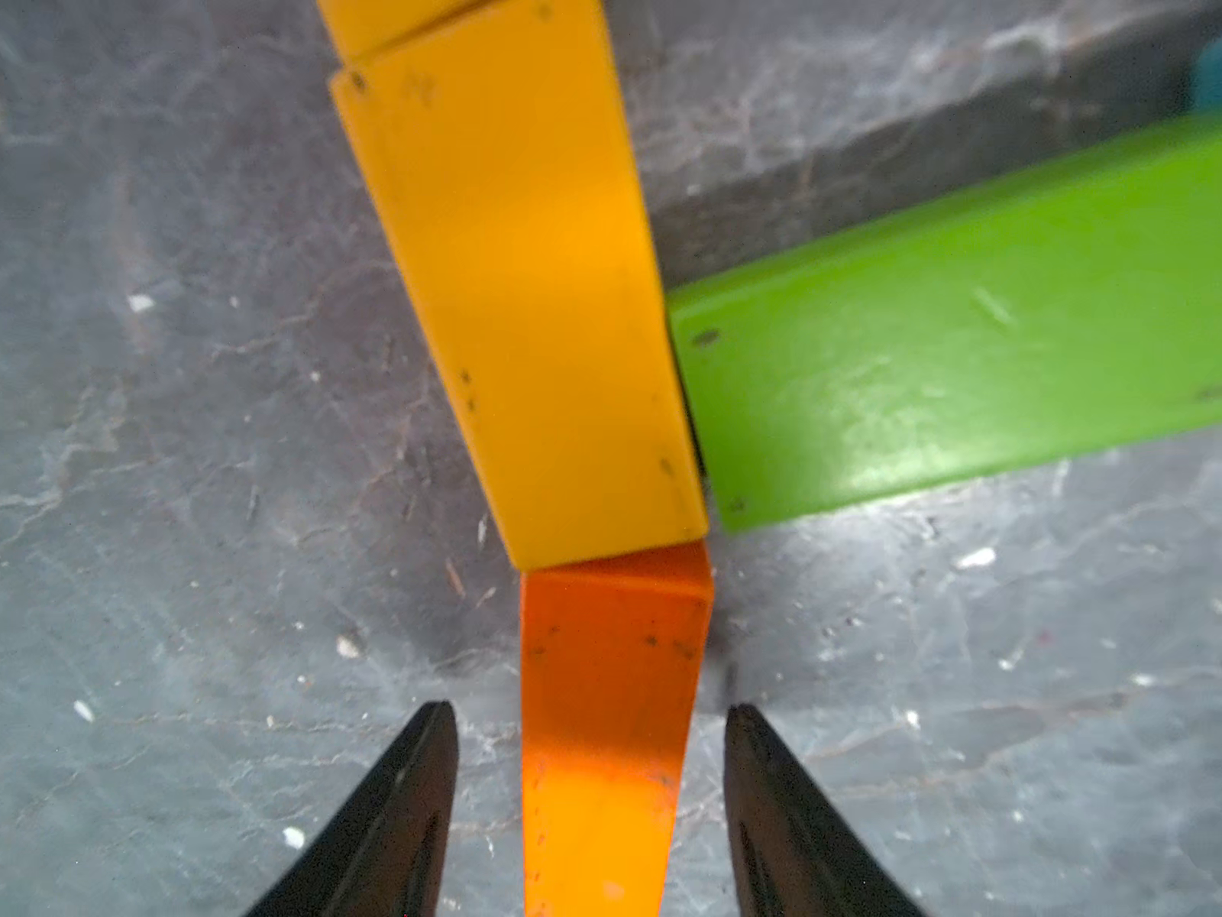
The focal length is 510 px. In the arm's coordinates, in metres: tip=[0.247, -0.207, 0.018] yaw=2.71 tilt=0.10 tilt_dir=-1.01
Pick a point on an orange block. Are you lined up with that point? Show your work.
Orange block: pixel (607, 715)
Going straight down, the gripper lands at: (584, 734)
Gap right in the picture: about 0.004 m
Gap up in the picture: about 0.014 m
Picture right, in the arm's axes = (cos(yaw), sin(yaw)) = (cos(2.71), sin(2.71)) = (-0.908, 0.418)
Picture up, in the arm's axes = (-sin(yaw), cos(yaw)) = (-0.418, -0.908)
Move = gap right * picture right + gap up * picture up = 0.004 * (-0.908, 0.418) + 0.014 * (-0.418, -0.908) = (-0.009, -0.011) m
Goal = tip + move = (0.247, -0.207) + (-0.009, -0.011) = (0.238, -0.218) m
Distance to move = sqrt((-0.009)^2 + (-0.011)^2) = 0.014 m
Lined up (within 0.02 m)? 0.014 < 0.02, so yes
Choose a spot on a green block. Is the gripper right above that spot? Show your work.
Green block: pixel (995, 318)
Going straight down, the gripper lands at: (584, 734)
Gap right in the picture: about 0.045 m
Gap up in the picture: about 0.074 m
Picture right, in the arm's axes = (cos(yaw), sin(yaw)) = (cos(2.71), sin(2.71)) = (-0.908, 0.418)
Picture up, in the arm's axes = (-sin(yaw), cos(yaw)) = (-0.418, -0.908)
Move = gap right * picture right + gap up * picture up = 0.045 * (-0.908, 0.418) + 0.074 * (-0.418, -0.908) = (-0.072, -0.048) m
Goal = tip + move = (0.247, -0.207) + (-0.072, -0.048) = (0.175, -0.255) m
Distance to move = sqrt((-0.072)^2 + (-0.048)^2) = 0.087 m
Lined up (within 0.02 m)? 0.087 >= 0.02, so no
